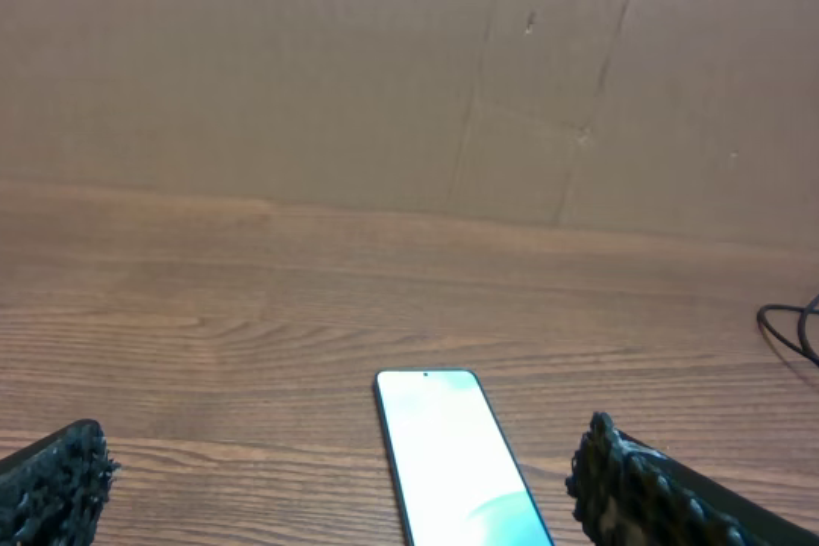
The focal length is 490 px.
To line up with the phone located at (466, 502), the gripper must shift right.
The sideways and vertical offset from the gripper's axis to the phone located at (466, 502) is 2.5 inches right and 6.3 inches down.
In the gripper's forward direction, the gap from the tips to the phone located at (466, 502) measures 4.6 inches.
